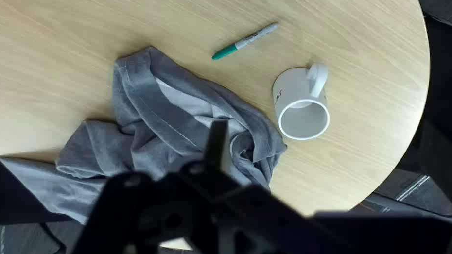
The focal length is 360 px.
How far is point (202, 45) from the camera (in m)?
0.644
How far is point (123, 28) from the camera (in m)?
0.621
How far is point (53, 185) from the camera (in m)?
0.759
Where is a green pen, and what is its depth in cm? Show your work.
Location: (270, 28)
Endpoints: (212, 58), (278, 25)
Size in pixels = sqrt((278 - 212)**2 + (58 - 25)**2) = 74 px
True size ~ 13.3 cm
Distance = focal length * true size / size in pixels = 360 * 13.3 / 74 = 64.7 cm
